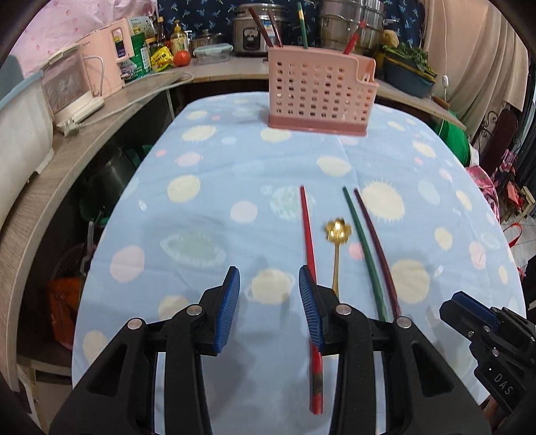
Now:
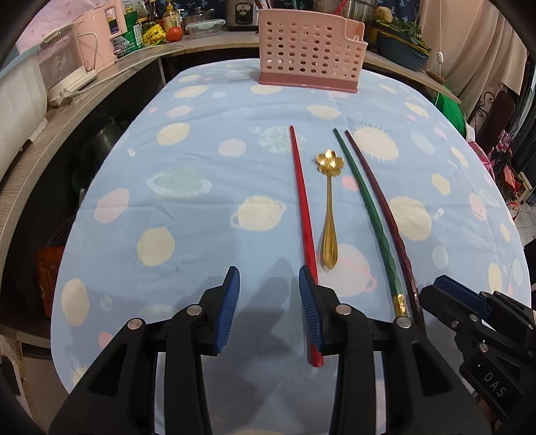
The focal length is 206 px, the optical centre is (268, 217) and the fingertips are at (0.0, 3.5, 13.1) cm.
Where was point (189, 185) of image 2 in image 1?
[204, 253]
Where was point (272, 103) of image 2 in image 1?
[282, 156]
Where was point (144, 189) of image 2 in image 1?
[159, 251]
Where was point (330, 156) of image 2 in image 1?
[339, 227]
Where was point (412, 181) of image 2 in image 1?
[415, 240]
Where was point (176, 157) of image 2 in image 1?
[188, 217]
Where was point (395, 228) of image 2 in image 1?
[393, 293]
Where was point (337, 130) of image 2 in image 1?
[346, 189]
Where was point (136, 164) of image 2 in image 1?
[148, 220]
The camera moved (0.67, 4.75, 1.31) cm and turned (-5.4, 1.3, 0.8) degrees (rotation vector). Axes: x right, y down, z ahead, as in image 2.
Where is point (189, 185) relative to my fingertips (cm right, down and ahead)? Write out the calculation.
Match in image 1: (204, 253)
Lens distortion: too large to triangulate
Depth by eye ≈ 18.1 cm
Right of the camera ≈ -7.4 cm
Down from the camera ≈ -3.0 cm
From the fingertips = (right, down, depth) − fingertips = (-7.4, -3.0, 18.1) − (0.0, 3.5, 13.1) = (-7.4, -6.5, 5.0) cm
Would closing now pinch that exact spot? no
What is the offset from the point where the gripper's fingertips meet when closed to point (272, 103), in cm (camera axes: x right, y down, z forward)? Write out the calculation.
Match in image 1: (282, 156)
Lens distortion: too large to triangulate
Depth by eye ≈ 26.3 cm
Right of the camera ≈ 0.6 cm
Down from the camera ≈ -16.2 cm
From the fingertips = (right, down, depth) − fingertips = (0.6, -16.2, 26.3) − (0.0, 3.5, 13.1) = (0.6, -19.7, 13.2) cm
Would closing now pinch that exact spot? no
